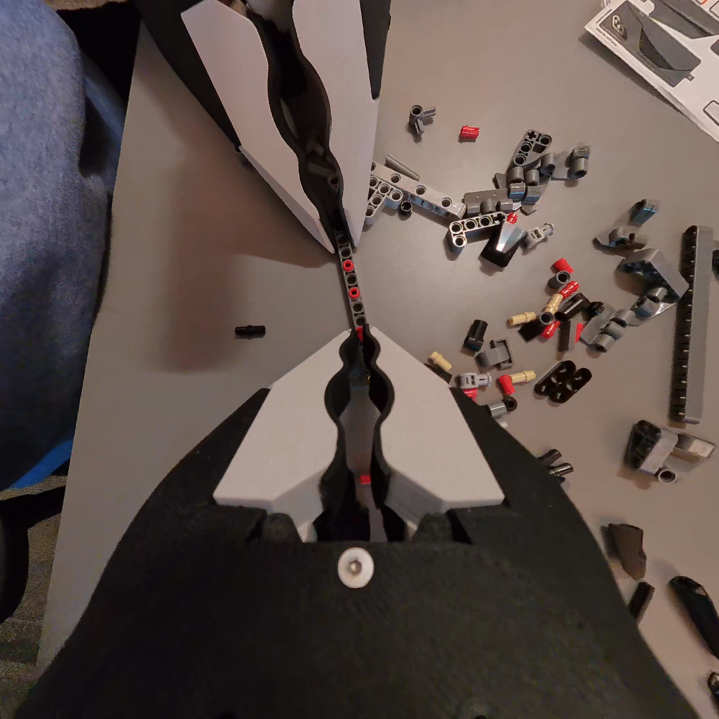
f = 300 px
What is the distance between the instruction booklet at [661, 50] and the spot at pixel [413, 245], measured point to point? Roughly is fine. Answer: Looks like 0.18 metres.
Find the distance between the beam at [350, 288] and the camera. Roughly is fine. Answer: About 0.17 metres.
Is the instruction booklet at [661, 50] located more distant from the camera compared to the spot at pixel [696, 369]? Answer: Yes.
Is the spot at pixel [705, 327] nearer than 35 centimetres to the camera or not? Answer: Yes.
